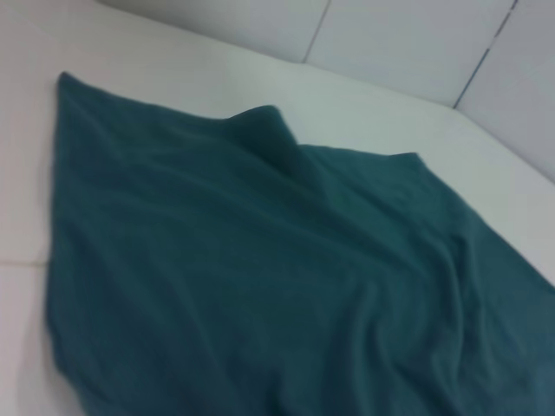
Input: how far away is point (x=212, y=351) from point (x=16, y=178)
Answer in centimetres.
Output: 18.6 centimeters
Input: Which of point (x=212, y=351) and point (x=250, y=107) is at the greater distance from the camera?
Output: point (x=250, y=107)
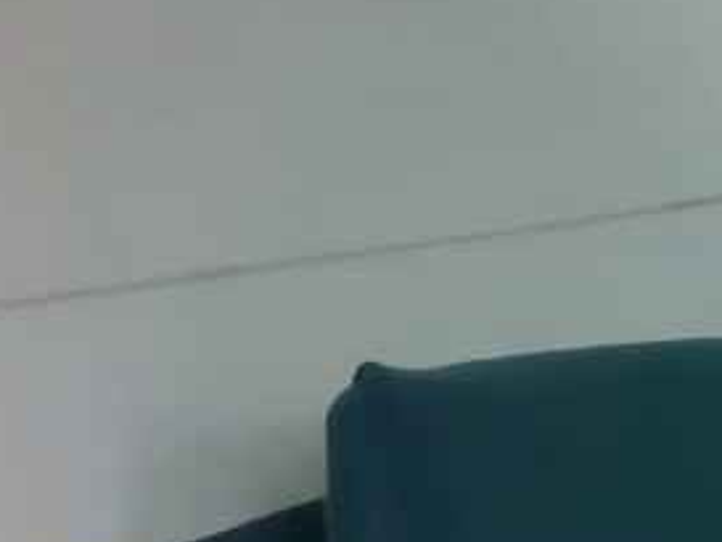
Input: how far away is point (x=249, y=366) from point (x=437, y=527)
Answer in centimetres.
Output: 7.2 centimeters
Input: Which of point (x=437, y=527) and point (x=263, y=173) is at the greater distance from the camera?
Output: point (x=263, y=173)
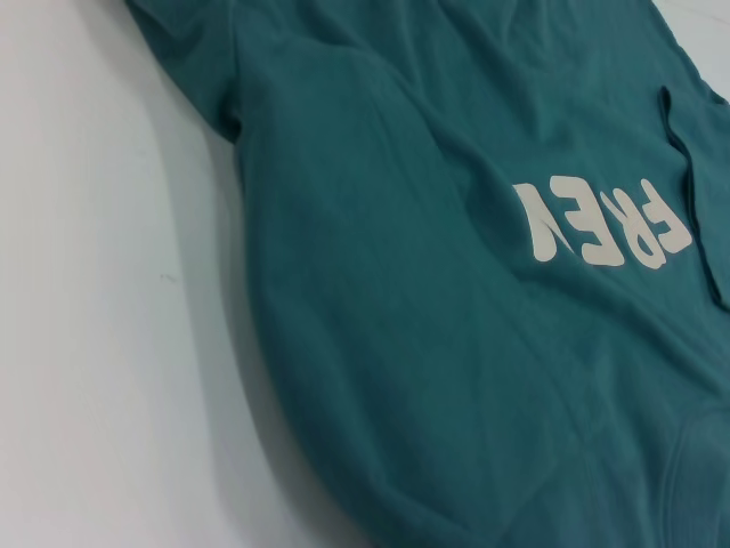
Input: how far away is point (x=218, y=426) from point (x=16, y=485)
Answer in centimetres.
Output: 5.3 centimeters
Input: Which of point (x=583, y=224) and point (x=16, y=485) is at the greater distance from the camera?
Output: point (x=583, y=224)
